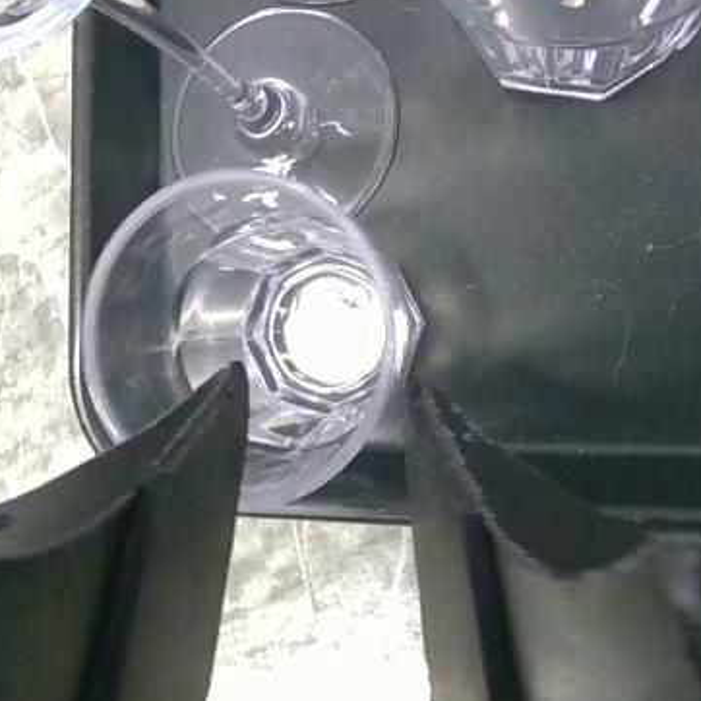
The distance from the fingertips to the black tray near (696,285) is 101 mm.
